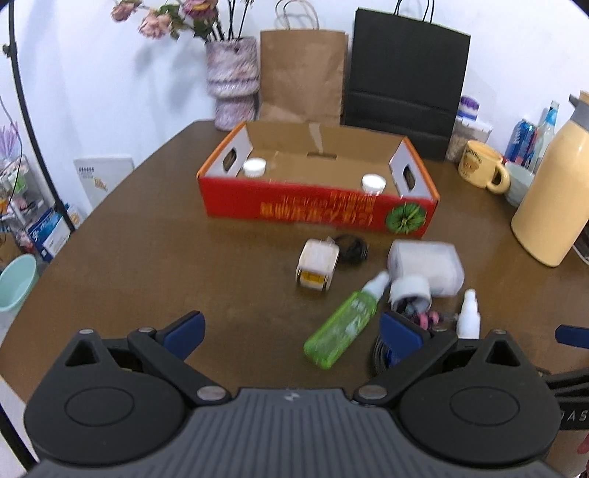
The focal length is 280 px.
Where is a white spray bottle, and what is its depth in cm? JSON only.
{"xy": [467, 317], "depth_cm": 25.5}
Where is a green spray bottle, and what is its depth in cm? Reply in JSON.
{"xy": [340, 331], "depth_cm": 24.1}
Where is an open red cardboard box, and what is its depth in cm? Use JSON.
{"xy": [316, 205], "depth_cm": 35.8}
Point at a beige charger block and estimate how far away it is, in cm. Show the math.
Pixel: (316, 263)
Opposite edges: (310, 289), (323, 241)
Size in the image = √((323 - 310)² + (289 - 241)²) = 50 px
Real size ≈ 5.7 cm
Depth = focal length · real size / size in the image = 280 · 5.7 / 50 = 31.9 cm
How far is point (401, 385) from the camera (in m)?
0.06
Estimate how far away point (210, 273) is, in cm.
32.3
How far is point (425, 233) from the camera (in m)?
0.39
